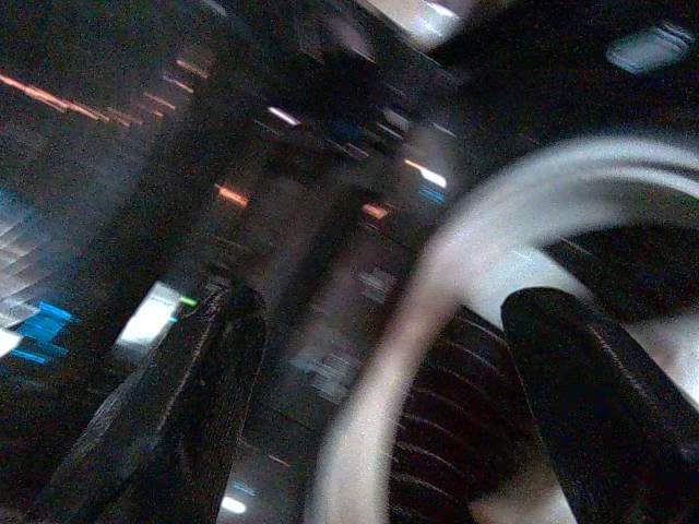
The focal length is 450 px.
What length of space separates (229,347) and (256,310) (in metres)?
0.015

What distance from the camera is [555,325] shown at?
0.081 m

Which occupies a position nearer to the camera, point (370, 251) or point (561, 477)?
point (561, 477)

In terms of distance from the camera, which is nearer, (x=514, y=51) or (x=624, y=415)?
(x=624, y=415)

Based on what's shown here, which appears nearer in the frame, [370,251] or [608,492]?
[608,492]

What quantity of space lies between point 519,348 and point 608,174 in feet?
1.022

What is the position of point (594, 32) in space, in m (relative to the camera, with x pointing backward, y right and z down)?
(-0.298, 0.163, -0.154)

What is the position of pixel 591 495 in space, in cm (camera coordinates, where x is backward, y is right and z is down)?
(-7.1, 3.8, 3.8)

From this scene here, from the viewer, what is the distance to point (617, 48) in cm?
29.5

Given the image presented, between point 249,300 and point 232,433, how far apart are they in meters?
0.026

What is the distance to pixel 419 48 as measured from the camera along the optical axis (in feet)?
1.183

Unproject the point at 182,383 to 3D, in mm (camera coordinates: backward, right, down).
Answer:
(-64, -24, 18)

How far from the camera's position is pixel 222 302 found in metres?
0.082

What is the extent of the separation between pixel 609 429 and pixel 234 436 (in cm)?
6.3

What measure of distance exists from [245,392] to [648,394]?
69mm

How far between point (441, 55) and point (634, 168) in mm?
174

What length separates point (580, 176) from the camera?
36.1 cm

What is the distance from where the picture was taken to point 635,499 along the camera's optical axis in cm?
6.2

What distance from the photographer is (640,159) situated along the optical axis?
1.069 ft

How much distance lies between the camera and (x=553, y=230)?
40.5cm

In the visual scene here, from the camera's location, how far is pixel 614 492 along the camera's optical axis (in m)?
0.065
